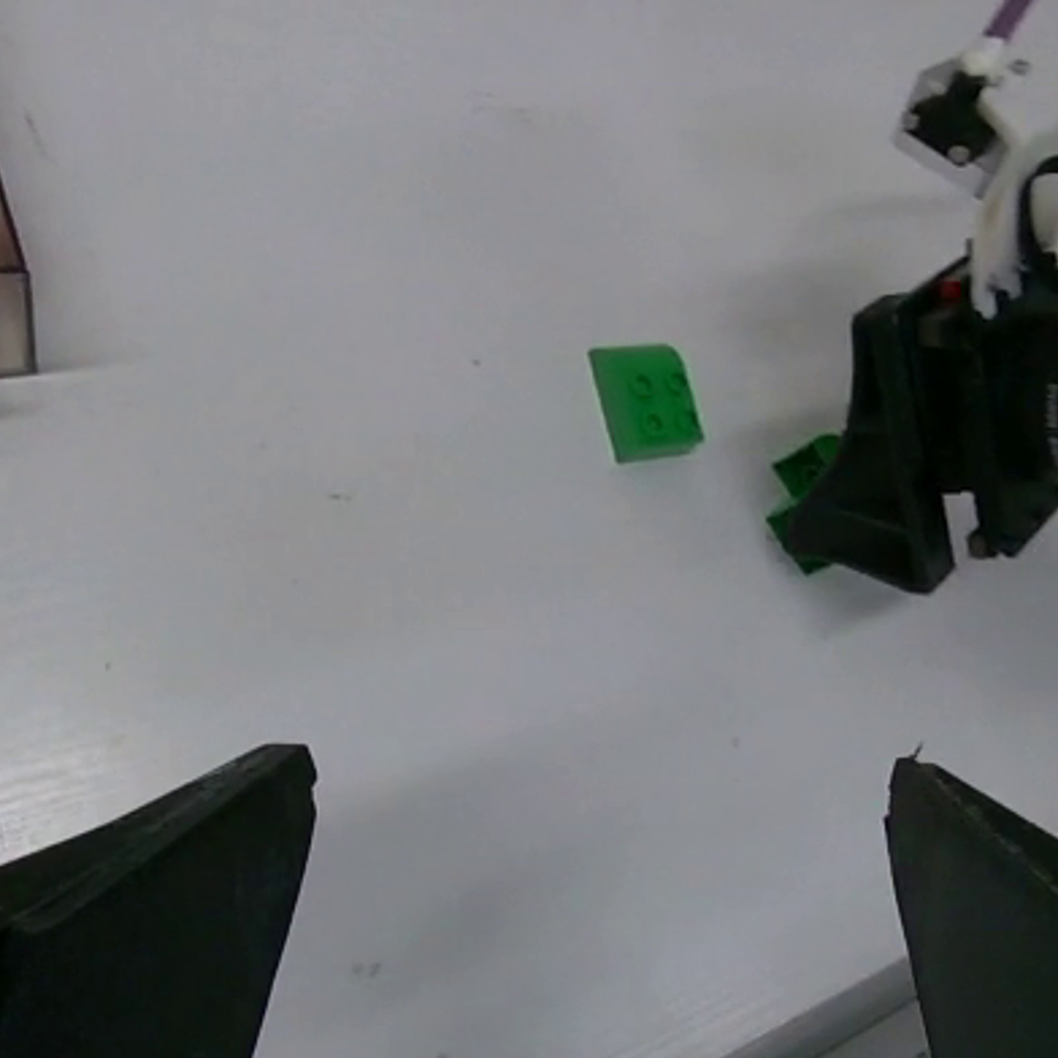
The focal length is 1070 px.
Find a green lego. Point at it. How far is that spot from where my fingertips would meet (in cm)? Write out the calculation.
Where the fingertips would meet: pixel (592, 778), depth ≈ 14.9 cm
Green lego: pixel (645, 393), depth ≈ 41.3 cm
Forward = object depth - fingertip depth = 41.3 - 14.9 = 26.4 cm
Right of the fingertips ≈ 1.0 cm
Down from the fingertips ≈ -12.0 cm
Total distance = sqrt(forward^2 + right^2 + down^2) = sqrt(26.4^2 + 1.0^2 + (-12.0)^2) = 29.0 cm
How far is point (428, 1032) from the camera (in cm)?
35.3
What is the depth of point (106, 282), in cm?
35.0
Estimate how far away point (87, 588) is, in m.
0.33
